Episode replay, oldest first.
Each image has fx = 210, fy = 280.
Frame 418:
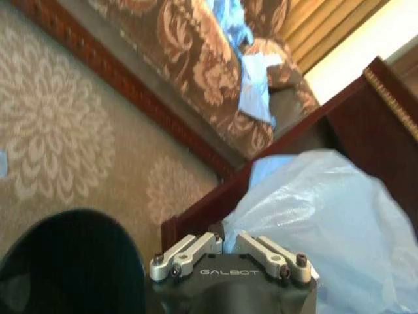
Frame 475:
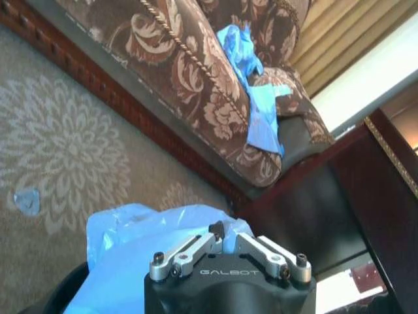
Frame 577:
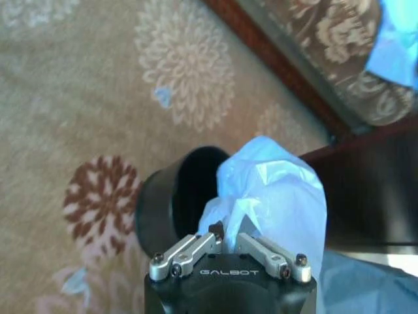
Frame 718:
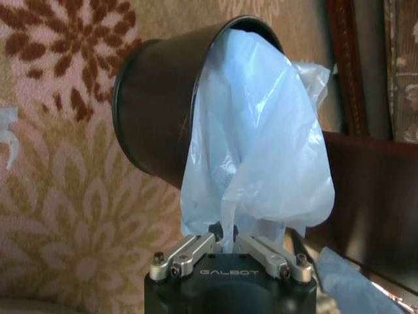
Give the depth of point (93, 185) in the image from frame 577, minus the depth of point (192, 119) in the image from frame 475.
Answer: -0.254 m
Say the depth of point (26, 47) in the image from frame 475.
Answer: around 0.705 m
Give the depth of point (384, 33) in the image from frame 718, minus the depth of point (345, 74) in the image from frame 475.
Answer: -2.087 m
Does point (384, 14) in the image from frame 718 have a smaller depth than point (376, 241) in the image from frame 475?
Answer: no
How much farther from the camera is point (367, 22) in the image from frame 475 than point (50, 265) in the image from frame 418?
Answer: 2.238 m
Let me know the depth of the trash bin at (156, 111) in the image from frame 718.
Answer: around 0.293 m
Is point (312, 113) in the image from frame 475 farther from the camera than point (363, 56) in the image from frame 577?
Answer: yes
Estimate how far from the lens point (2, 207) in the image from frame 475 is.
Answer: around 0.501 m
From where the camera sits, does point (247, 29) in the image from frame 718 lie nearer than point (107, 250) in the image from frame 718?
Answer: yes
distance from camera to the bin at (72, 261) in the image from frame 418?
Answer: around 0.419 m
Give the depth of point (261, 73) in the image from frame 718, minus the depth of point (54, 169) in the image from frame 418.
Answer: -0.339 m
